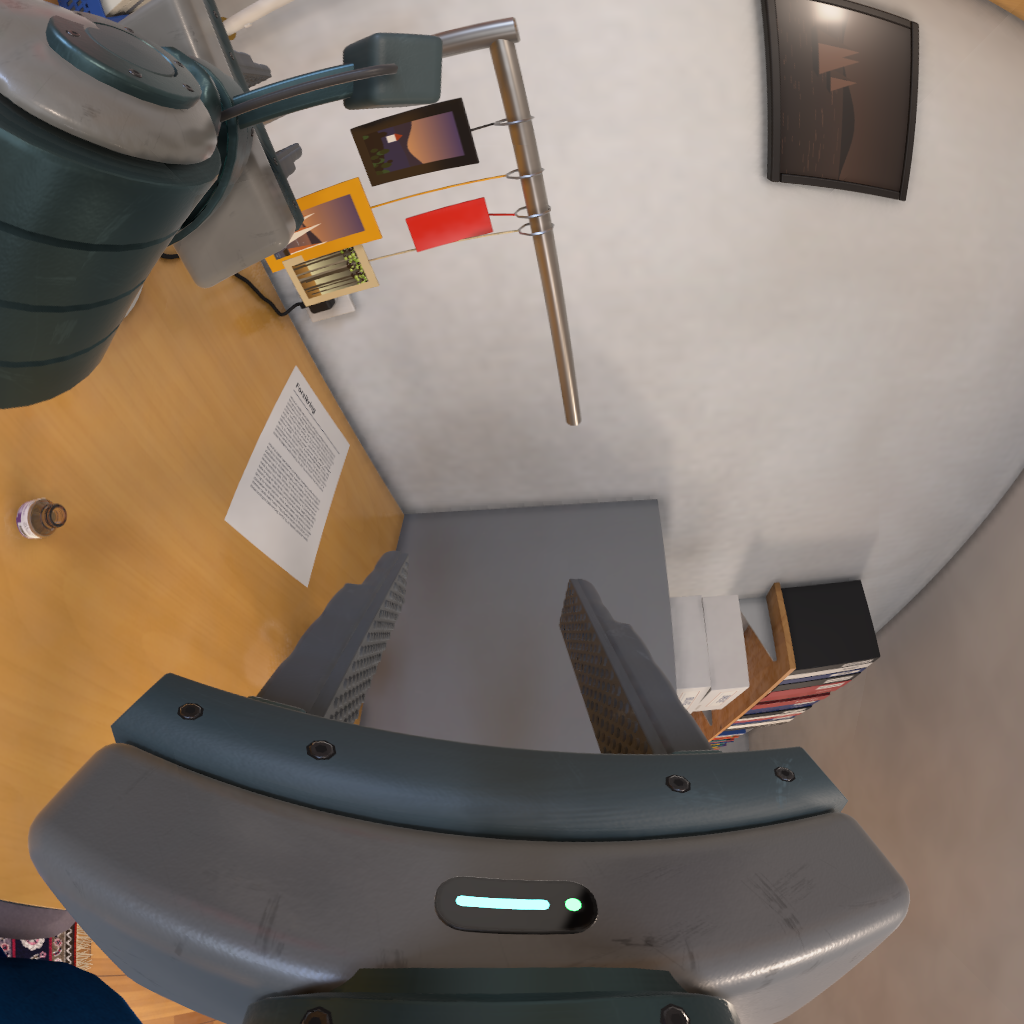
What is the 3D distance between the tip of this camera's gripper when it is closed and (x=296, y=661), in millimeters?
112

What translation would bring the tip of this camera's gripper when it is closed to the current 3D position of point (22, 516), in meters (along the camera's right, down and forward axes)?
(-0.393, -0.031, 0.029)

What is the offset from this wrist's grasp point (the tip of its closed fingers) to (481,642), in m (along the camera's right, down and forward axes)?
(-0.047, 0.215, 0.668)

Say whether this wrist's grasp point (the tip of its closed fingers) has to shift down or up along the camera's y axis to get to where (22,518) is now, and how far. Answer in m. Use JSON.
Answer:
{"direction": "up", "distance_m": 0.030}

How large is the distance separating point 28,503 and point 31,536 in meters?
0.028

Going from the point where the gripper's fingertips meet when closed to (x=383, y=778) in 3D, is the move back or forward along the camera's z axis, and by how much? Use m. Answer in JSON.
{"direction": "back", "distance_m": 0.146}

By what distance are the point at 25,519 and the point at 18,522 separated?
23 mm

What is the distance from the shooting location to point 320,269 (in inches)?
13.03

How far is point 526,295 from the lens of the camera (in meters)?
0.635

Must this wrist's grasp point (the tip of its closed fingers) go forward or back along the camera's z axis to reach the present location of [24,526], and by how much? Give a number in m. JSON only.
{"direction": "forward", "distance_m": 0.030}

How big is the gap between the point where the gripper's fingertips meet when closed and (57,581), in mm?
415

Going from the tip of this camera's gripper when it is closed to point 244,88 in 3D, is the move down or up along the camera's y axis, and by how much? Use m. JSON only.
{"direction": "up", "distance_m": 0.213}

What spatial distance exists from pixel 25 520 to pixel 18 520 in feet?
0.072

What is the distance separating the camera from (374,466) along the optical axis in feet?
3.139

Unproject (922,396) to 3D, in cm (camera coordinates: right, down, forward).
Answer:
(81.4, -22.9, 65.5)

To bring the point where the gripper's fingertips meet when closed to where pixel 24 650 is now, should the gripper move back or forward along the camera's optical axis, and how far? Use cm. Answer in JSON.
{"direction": "forward", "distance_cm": 3.0}

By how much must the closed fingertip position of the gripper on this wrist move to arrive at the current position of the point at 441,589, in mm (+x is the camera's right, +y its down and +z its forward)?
(-136, 127, 757)

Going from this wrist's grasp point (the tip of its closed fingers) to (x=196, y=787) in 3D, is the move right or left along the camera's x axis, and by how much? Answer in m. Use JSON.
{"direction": "left", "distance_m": 0.031}

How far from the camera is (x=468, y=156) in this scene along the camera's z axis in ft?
0.813

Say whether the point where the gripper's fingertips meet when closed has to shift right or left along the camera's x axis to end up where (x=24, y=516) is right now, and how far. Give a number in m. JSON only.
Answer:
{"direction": "left", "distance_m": 0.387}
